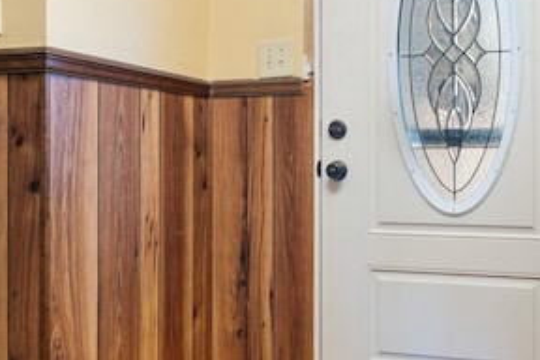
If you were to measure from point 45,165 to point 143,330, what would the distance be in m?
0.57

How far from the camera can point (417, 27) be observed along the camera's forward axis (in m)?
1.79

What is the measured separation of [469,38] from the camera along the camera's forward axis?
173 centimetres

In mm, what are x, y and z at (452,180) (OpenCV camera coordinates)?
(539, 3, 1764)

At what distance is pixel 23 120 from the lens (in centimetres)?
147

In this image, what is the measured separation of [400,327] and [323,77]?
796mm

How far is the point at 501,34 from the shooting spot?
1.69m

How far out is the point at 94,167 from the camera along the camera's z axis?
5.23 feet

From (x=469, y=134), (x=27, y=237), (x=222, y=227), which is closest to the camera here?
(x=27, y=237)

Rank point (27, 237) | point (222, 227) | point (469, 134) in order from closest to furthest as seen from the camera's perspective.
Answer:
point (27, 237)
point (469, 134)
point (222, 227)

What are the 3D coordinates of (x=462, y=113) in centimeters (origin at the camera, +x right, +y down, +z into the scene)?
(56, -19, 175)

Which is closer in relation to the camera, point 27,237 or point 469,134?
point 27,237

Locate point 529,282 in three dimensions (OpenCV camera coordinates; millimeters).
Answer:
(740, 292, 1684)

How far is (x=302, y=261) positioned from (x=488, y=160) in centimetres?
65

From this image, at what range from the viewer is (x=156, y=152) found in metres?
1.83

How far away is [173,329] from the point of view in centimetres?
192

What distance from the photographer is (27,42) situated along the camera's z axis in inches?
57.6

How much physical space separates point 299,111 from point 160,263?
0.61 metres

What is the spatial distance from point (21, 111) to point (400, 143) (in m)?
0.99

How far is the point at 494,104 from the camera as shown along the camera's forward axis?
1.71m

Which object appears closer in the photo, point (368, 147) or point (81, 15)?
point (81, 15)

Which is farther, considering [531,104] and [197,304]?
[197,304]

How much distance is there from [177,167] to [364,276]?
25.8 inches
